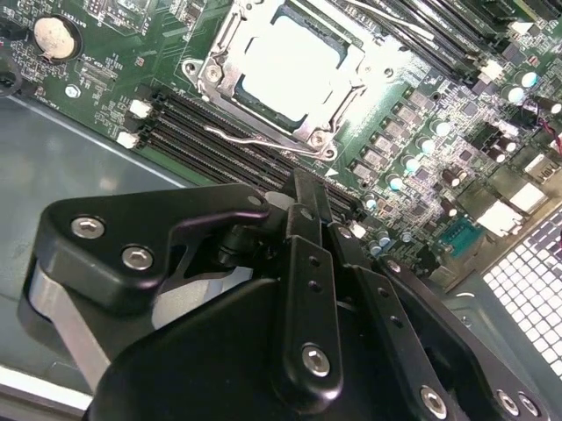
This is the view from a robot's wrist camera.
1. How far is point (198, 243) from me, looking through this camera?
Close to 3.9 inches.
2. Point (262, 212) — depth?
It's 4.3 inches away.
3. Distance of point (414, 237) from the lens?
The depth is 9.8 inches.
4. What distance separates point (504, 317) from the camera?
Depth: 7.6 inches.
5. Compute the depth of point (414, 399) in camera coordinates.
Depth: 2.5 inches.
